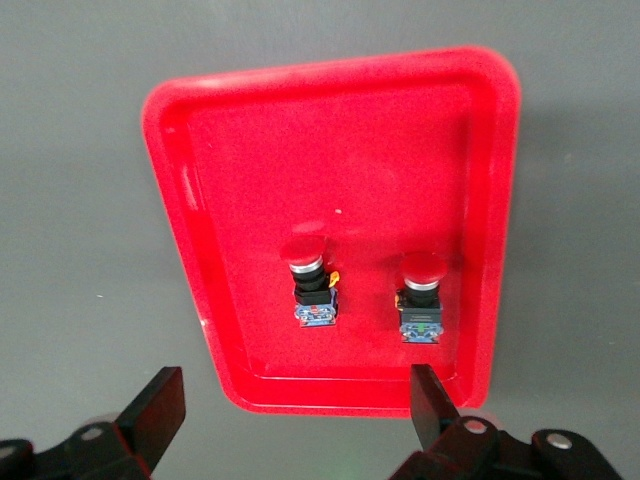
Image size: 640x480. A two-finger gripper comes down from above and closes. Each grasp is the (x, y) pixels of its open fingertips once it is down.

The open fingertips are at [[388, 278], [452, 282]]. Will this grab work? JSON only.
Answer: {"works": true}

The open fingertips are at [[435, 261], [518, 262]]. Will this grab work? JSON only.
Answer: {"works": false, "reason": "finger_hits_object"}

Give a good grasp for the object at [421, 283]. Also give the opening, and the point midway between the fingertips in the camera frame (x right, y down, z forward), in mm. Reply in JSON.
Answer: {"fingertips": [[382, 293], [452, 293]], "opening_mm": 61, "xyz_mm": [84, 44, 346]}

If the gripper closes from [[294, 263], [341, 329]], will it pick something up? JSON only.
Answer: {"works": false, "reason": "finger_hits_object"}

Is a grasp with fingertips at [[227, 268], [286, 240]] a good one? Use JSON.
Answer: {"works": false, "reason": "finger_hits_object"}

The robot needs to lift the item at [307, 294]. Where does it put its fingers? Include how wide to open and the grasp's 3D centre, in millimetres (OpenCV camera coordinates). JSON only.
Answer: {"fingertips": [[277, 281], [356, 267]], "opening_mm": 75, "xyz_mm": [-6, 27, 351]}

